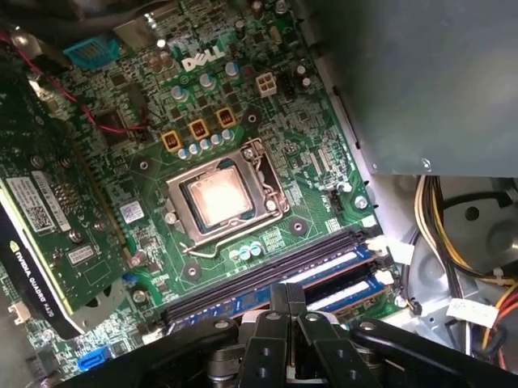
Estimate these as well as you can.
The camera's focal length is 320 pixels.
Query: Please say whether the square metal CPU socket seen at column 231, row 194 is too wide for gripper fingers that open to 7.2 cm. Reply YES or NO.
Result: NO
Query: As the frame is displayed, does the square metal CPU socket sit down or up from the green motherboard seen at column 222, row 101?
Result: down
